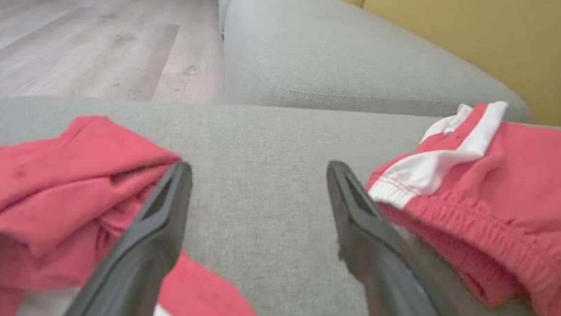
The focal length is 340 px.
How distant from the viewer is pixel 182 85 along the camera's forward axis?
1.323m

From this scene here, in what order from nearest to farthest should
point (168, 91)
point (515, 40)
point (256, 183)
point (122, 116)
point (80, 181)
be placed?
point (80, 181) → point (256, 183) → point (122, 116) → point (515, 40) → point (168, 91)

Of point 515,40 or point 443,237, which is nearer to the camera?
point 443,237

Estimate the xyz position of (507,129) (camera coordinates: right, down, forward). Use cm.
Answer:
(20.5, -2.6, 31.5)

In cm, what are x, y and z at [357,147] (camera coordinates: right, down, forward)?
(7.2, -1.0, 32.2)

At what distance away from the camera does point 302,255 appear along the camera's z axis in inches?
7.93

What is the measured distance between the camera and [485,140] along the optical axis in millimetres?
285

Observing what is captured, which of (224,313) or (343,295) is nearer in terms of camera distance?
(224,313)

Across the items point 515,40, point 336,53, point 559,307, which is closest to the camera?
point 559,307

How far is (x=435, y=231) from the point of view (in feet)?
0.606

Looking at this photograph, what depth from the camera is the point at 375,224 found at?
8.0cm

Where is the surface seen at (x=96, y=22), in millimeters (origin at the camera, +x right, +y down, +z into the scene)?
(-1095, -806, 1917)

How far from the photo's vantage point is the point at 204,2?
9.503 feet

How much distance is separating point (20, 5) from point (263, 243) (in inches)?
106.85

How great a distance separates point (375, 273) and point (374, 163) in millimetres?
232

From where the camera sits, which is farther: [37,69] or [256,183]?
[37,69]

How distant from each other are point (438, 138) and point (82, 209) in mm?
282

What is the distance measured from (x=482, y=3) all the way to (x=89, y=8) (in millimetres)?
2367

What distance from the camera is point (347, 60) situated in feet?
2.109

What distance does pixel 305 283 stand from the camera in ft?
0.612

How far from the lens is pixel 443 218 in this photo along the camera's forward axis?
6.61 inches

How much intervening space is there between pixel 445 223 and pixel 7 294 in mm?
190

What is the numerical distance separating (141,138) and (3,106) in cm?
22.2
